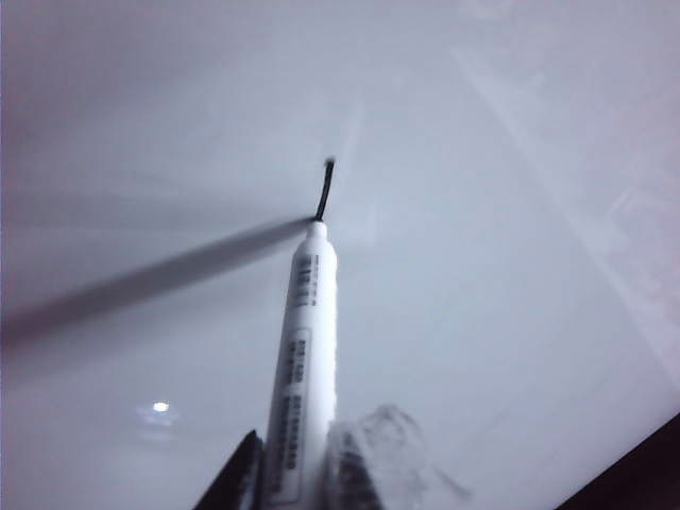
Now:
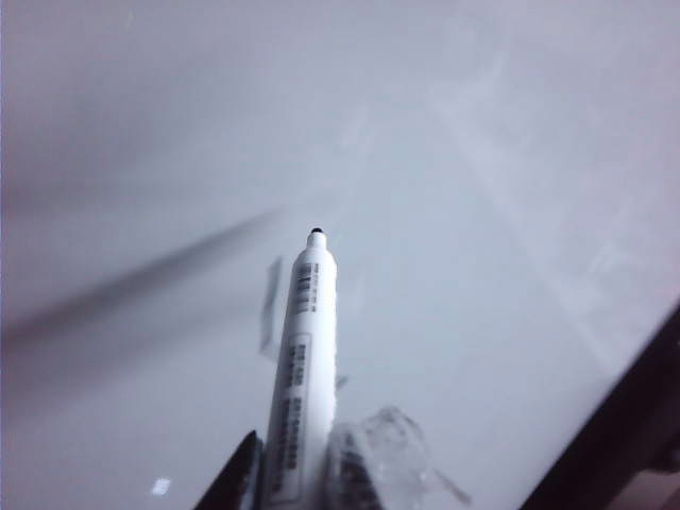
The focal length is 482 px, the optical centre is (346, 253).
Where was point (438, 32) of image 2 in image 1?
out of view
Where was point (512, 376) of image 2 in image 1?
[635, 338]
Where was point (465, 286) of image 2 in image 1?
[611, 215]
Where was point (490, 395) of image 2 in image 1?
[599, 360]
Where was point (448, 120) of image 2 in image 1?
out of view
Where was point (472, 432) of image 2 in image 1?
[562, 402]
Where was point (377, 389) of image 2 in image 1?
[457, 347]
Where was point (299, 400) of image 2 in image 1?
moved
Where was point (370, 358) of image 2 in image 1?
[455, 308]
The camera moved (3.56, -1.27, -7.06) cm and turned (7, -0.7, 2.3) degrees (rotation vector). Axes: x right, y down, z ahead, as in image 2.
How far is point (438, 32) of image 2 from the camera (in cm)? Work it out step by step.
Same point in image 1: out of view, so can't triangulate
Depth by eye ~ 18.4 cm
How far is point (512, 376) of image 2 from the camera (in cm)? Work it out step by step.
Same point in image 1: (635, 338)
Lens distortion: small
With the camera's turn undone = (635, 338) rotated by (-7, 0.7, -2.3) degrees = (656, 389)
Disparity in x = 656 - 512 = 144 px
Pixels from centre = 656 - 346 = 310 px
Depth = (focal length * move right - pixels from centre * move ahead) / disparity = (482 * 3.56 - 310 * (-7.06)) / 144 = (1715.92 - (-2188.6)) / 144 = 3904.52 / 144 = 27.1 cm
